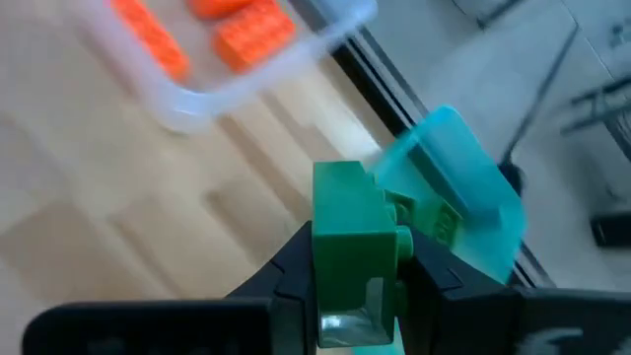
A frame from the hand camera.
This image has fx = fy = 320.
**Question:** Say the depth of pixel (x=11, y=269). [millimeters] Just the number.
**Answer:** 150

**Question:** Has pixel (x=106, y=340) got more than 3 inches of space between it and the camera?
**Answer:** no

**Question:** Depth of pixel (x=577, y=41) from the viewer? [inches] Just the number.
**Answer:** 116.3

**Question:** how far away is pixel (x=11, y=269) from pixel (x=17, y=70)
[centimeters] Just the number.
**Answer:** 10.8

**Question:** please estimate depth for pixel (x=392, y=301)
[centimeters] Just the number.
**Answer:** 7.6

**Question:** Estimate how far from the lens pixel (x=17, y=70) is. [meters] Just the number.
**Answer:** 0.175

